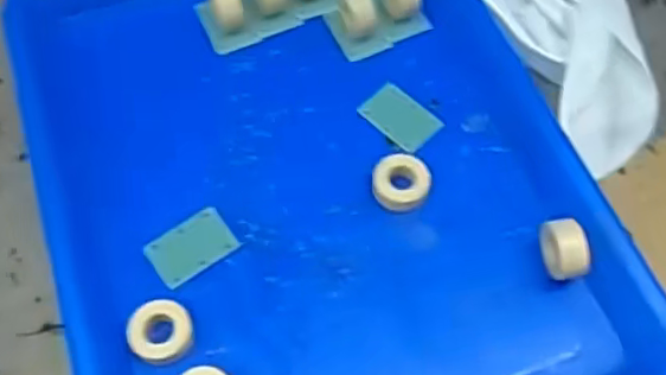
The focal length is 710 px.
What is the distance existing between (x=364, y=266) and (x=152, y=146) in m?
0.13

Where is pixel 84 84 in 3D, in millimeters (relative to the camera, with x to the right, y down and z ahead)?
(-131, -54, 375)

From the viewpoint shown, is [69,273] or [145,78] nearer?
[69,273]

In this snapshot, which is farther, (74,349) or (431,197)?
(431,197)

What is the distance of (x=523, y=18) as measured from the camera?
40.8cm

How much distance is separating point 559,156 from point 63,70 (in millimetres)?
261

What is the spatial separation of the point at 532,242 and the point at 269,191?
5.32 inches

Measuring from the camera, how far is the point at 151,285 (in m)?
0.34

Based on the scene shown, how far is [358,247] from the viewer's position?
352mm

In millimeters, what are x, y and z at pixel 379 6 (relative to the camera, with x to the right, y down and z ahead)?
(27, -104, 407)

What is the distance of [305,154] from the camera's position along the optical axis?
0.38 meters

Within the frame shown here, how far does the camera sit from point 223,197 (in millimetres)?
363

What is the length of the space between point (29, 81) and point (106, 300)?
0.417 ft

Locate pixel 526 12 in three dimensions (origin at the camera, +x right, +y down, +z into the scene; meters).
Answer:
(0.112, -0.101, 0.411)

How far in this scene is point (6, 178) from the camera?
0.37 metres

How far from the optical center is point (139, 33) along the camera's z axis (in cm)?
40.3

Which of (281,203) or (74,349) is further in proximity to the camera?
(281,203)

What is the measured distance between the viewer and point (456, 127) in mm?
385

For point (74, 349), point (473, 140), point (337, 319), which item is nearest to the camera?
point (74, 349)

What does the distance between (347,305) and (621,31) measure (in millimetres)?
221

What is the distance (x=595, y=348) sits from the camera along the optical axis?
324 millimetres

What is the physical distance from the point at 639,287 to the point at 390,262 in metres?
0.11

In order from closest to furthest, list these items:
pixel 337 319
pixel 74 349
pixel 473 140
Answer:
1. pixel 74 349
2. pixel 337 319
3. pixel 473 140
